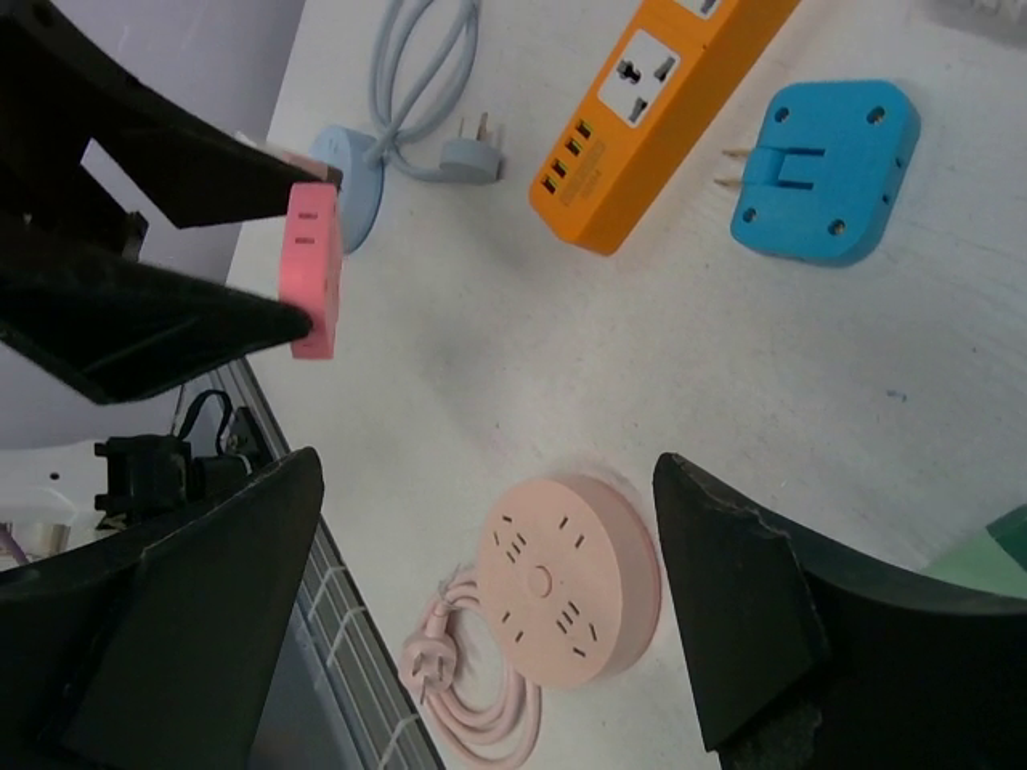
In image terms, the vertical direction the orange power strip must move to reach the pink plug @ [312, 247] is down.
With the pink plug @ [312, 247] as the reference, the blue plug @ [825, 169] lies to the right in the picture.
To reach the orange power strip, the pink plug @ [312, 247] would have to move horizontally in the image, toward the right.
